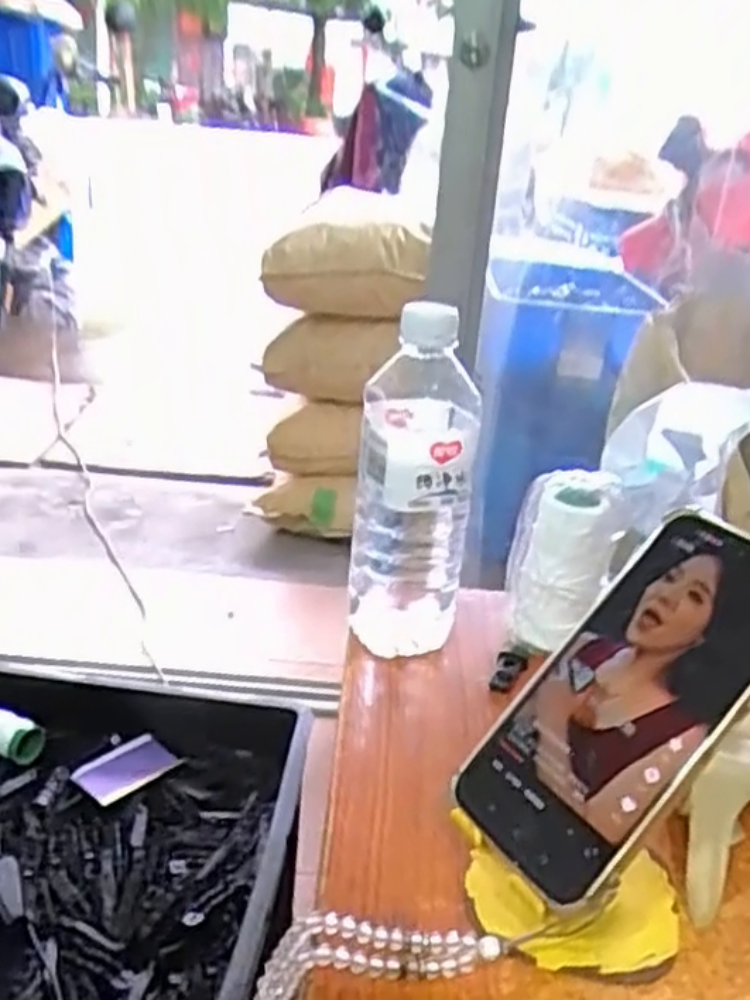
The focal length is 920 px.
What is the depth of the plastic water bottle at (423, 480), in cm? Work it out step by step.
Opposite edges: (429, 301), (400, 657)
Real size ≈ 21.6 cm
Size in the image = √((429 − 400)² + (657 − 301)²) = 357 px
Depth = focal length × real size ÷ size in the image = 920 × 21.6 ÷ 357 = 55.7 cm
